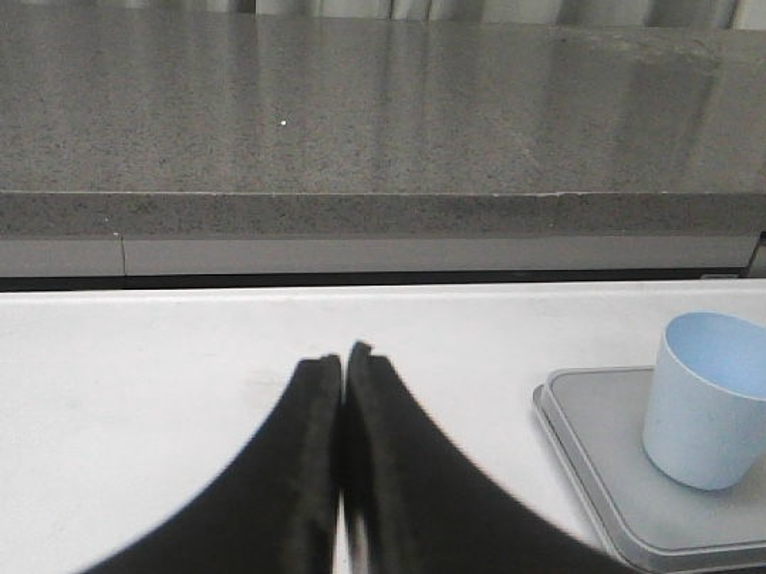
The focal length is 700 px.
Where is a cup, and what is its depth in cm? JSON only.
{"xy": [718, 398], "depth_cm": 36.5}
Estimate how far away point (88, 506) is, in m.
0.417
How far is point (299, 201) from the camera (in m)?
0.578
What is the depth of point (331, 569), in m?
0.085
